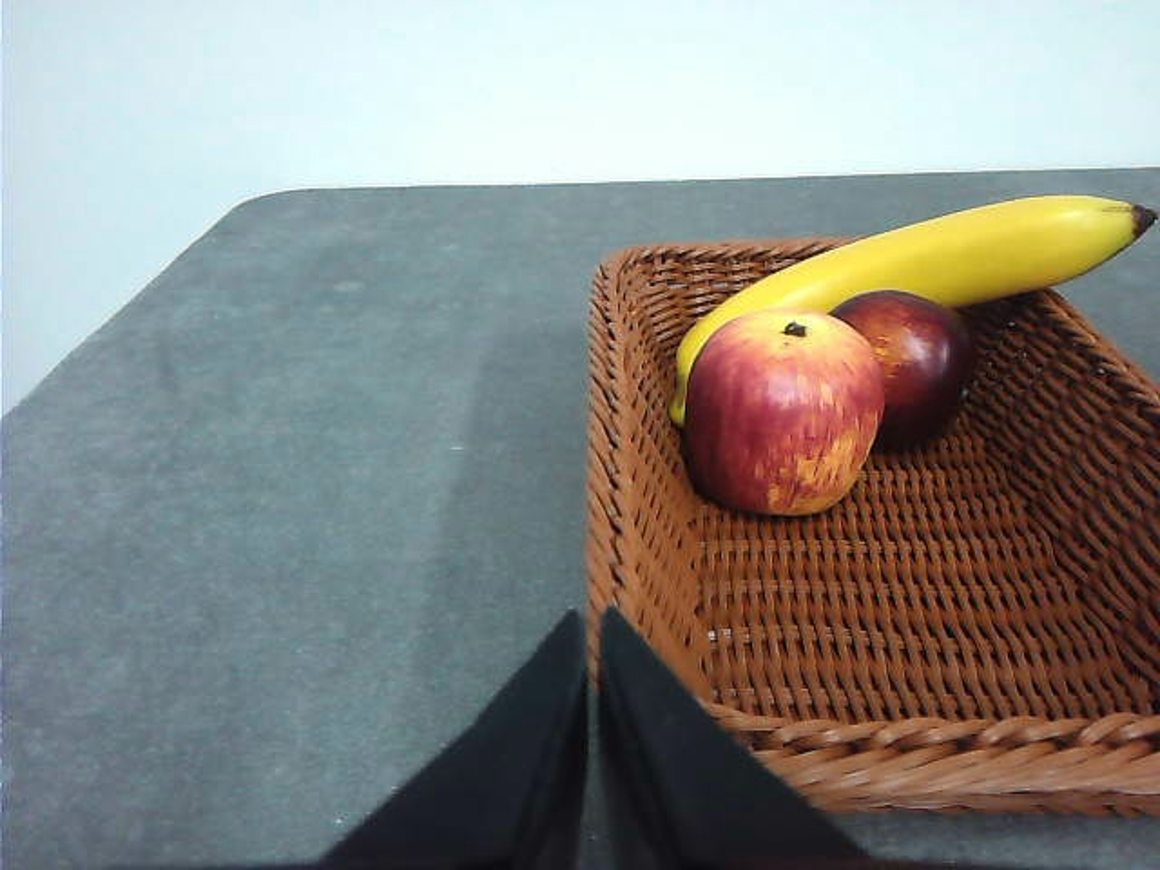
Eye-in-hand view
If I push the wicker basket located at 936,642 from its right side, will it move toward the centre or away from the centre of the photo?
Toward the centre

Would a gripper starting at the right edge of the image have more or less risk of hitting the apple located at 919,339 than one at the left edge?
More

